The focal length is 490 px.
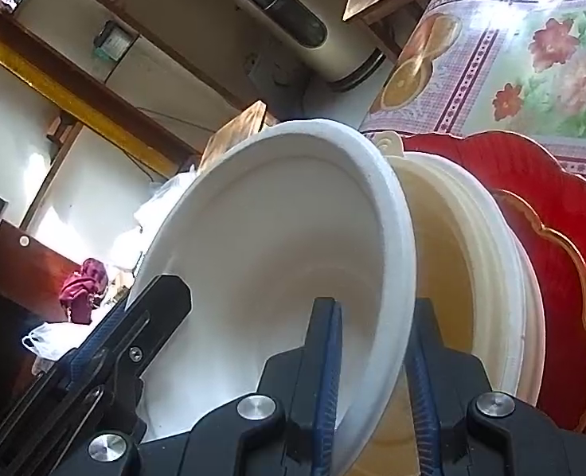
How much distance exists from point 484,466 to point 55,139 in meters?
2.001

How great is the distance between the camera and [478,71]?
259mm

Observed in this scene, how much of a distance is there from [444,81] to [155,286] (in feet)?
0.673

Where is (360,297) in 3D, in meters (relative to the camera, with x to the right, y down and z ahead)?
(0.021, 0.019, 0.153)

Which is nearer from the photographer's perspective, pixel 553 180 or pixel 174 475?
pixel 174 475

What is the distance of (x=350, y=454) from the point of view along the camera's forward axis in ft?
0.305

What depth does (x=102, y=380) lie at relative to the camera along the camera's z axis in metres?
0.147

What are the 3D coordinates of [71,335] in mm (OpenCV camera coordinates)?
(-837, 376, 1688)

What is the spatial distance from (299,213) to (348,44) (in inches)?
72.81

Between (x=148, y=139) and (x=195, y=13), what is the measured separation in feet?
1.904

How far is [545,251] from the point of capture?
0.495 feet

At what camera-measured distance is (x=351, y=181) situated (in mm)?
135

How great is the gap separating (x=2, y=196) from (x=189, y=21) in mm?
1056

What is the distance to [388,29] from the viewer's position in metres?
1.244

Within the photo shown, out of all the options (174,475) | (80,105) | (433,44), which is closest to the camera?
(174,475)

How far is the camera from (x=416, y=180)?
0.456ft

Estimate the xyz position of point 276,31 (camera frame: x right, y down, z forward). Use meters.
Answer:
(-0.081, -0.817, 1.837)

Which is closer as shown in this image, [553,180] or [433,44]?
[553,180]

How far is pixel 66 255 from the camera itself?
187.3cm

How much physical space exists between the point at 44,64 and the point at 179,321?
184.2cm

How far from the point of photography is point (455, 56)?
278 mm

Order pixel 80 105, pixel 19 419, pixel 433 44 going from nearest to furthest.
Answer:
pixel 19 419, pixel 433 44, pixel 80 105

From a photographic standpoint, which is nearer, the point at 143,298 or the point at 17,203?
the point at 143,298
